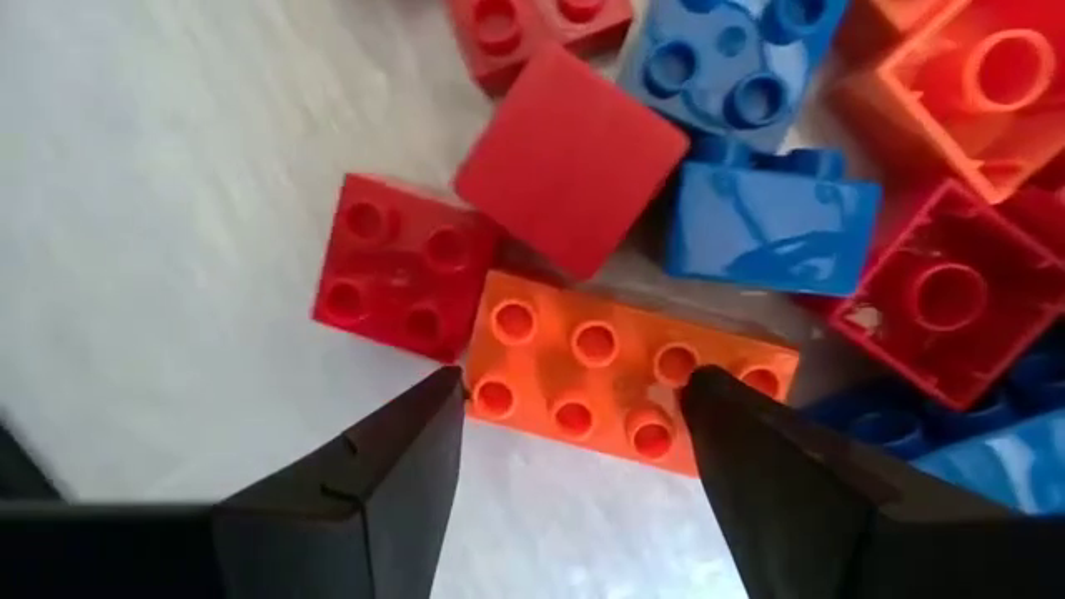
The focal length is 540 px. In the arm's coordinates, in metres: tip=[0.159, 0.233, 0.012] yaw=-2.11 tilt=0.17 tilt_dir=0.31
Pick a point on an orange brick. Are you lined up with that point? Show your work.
Orange brick: at (583, 360)
Where the gripper would land: (583, 388)
Error right in the picture ≈ 0.000 m
Error up in the picture ≈ 0.007 m
Picture right, in the arm's axes = (cos(yaw), sin(yaw)) = (cos(-2.11), sin(-2.11)) = (-0.513, -0.858)
Picture up, in the arm's axes = (-sin(yaw), cos(yaw)) = (0.858, -0.513)
Move = error right · picture right + error up · picture up = 0.000 · (-0.513, -0.858) + 0.007 · (0.858, -0.513) = (0.006, -0.004) m
Target = tip + move = (0.159, 0.233) + (0.006, -0.004) = (0.165, 0.229) m
Length of the move = √(0.006² + (-0.004)²) = 0.007 m
Lined up (within 0.02 m)? 0.007 < 0.02, so yes
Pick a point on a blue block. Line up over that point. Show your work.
Blue block: at (774, 222)
Where the gripper would land: (583, 388)
Error right in the picture ≈ 0.030 m
Error up in the picture ≈ 0.035 m
Picture right, in the arm's axes = (cos(yaw), sin(yaw)) = (cos(-2.11), sin(-2.11)) = (-0.513, -0.858)
Picture up, in the arm's axes = (-sin(yaw), cos(yaw)) = (0.858, -0.513)
Move = error right · picture right + error up · picture up = 0.030 · (-0.513, -0.858) + 0.035 · (0.858, -0.513) = (0.015, -0.044) m
Target = tip + move = (0.159, 0.233) + (0.015, -0.044) = (0.174, 0.189) m
Length of the move = √(0.015² + (-0.044)²) = 0.046 m
Already lined up (within 0.02 m)? 0.046 ≥ 0.02, so no
